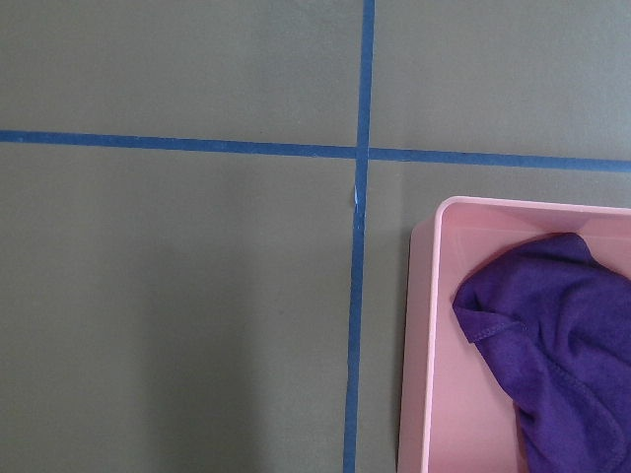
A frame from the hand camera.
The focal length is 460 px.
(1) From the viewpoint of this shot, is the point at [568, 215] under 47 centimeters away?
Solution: yes
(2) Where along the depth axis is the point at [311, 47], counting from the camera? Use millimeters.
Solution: 391 millimeters.
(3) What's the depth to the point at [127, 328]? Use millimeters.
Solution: I'd say 377 millimeters.
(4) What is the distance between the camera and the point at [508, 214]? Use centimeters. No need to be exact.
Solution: Roughly 32 centimeters from the viewpoint.
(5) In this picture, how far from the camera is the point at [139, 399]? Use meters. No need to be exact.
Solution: I'd say 0.38 meters.
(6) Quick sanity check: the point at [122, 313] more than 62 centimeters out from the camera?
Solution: no
